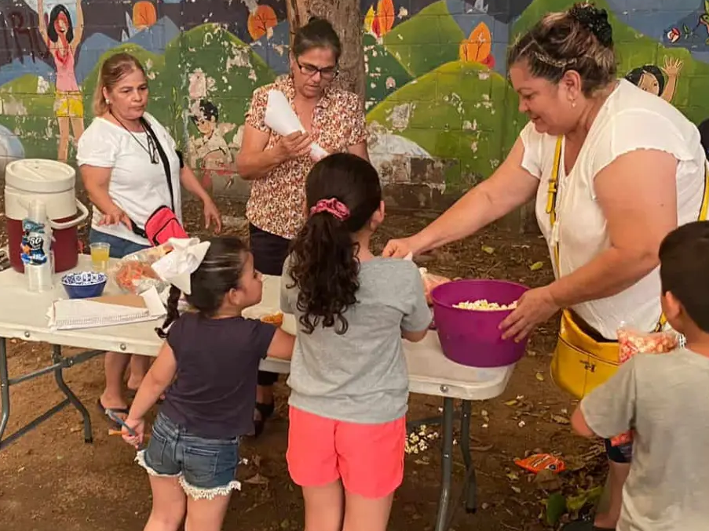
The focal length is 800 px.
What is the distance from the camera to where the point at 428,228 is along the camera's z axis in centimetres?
270

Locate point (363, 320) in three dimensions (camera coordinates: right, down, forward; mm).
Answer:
(20, 137, 1996)

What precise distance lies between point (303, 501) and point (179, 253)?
1423 mm

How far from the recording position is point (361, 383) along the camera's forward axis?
2.04 metres

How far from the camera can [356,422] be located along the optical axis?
2.05 m

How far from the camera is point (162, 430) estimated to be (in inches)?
88.4

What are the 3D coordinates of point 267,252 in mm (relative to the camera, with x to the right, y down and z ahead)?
(-365, -53, 3314)

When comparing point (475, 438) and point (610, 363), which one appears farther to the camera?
point (475, 438)

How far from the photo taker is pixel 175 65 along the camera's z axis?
6.74m

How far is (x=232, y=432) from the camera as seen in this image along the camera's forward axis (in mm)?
2215

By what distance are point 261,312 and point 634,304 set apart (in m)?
1.16

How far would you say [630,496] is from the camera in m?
1.73

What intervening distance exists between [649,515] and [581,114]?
1.02m

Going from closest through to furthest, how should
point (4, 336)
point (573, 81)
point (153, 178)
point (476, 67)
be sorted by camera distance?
1. point (573, 81)
2. point (4, 336)
3. point (153, 178)
4. point (476, 67)

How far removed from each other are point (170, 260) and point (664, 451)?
124 cm

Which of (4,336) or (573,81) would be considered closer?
(573,81)

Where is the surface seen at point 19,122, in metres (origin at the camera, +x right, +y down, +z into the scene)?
(-3.25, -1.39, 7.49)

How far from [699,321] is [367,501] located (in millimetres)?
983

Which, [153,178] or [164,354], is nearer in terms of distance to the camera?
[164,354]

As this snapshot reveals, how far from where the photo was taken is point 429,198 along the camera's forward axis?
636cm

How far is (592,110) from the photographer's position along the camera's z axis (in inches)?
84.3

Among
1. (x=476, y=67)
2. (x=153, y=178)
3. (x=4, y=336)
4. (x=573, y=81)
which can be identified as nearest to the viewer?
(x=573, y=81)

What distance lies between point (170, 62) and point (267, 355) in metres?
5.16
